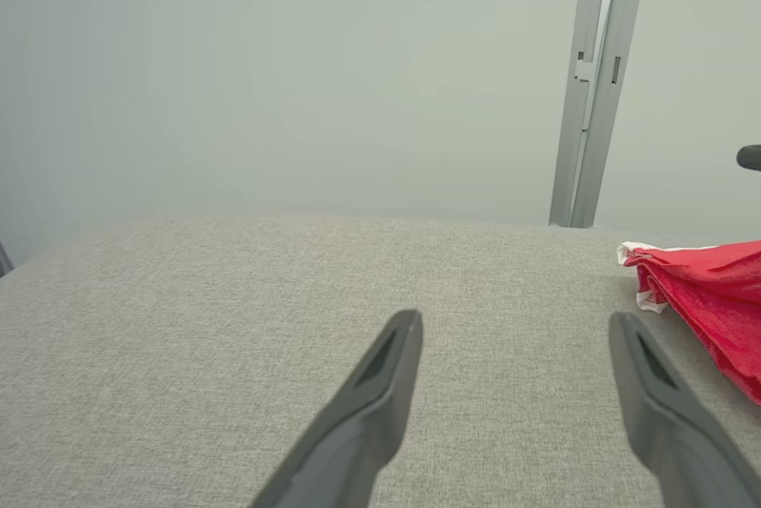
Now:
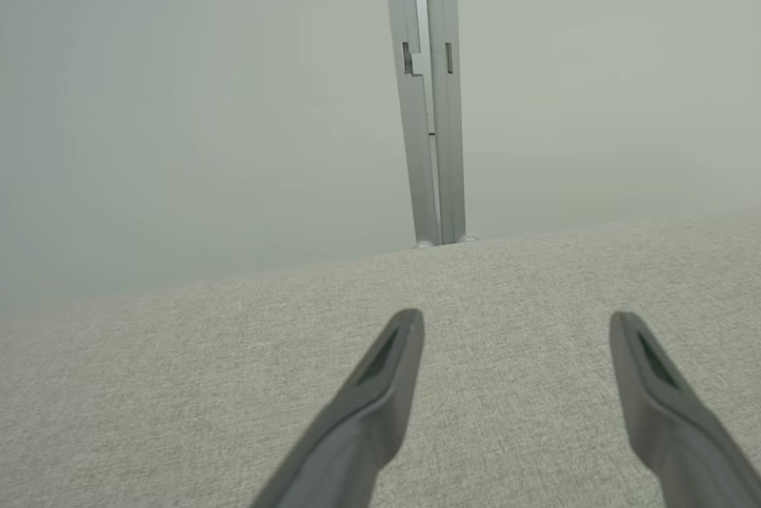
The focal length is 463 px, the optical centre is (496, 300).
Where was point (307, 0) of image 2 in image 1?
[509, 6]
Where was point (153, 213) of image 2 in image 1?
[349, 160]
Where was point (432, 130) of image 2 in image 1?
[586, 127]
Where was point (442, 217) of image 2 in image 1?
[575, 207]
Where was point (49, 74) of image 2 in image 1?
[302, 38]
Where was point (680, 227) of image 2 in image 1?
out of view
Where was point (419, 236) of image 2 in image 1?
[552, 219]
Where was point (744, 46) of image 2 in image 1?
out of view
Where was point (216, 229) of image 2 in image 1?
[392, 181]
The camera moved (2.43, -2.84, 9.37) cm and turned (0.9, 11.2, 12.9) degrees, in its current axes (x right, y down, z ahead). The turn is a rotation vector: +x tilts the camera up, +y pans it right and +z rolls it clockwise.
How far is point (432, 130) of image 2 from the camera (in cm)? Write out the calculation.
Same point in image 1: (586, 127)
Lens distortion: small
With the camera's turn undone = (586, 127) rotated by (-0.9, -11.2, -12.9) degrees = (456, 132)
Disparity in x = 456 - 432 = 24 px
Pixels from centre = 456 - 496 = -40 px
Depth = (focal length * move right - pixels from centre * move ahead) / disparity = (463 * 2.43 - (-40) * 9.37) / 24 = (1125.09 - (-374.8)) / 24 = 1499.89 / 24 = 62.5 cm
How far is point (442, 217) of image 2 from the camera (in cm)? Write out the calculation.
Same point in image 1: (575, 207)
Lens distortion: small
With the camera's turn undone = (575, 207) rotated by (-0.9, -11.2, -12.9) degrees = (463, 210)
Disparity in x = 463 - 442 = 21 px
Pixels from centre = 463 - 496 = -33 px
Depth = (focal length * move right - pixels from centre * move ahead) / disparity = (463 * 2.43 - (-33) * 9.37) / 21 = (1125.09 - (-309.21)) / 21 = 1434.3 / 21 = 68.3 cm
